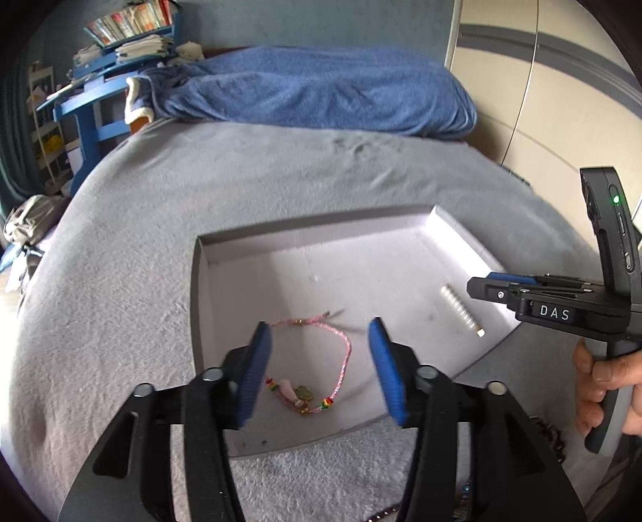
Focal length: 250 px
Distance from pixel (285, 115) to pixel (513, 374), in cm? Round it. Straight line: 88 cm.
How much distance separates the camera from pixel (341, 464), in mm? 120 mm or so.
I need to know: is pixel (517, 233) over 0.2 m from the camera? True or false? true
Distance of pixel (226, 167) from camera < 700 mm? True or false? true
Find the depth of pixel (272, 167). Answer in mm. That's 412 mm.
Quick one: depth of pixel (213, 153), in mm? 454 mm or so.
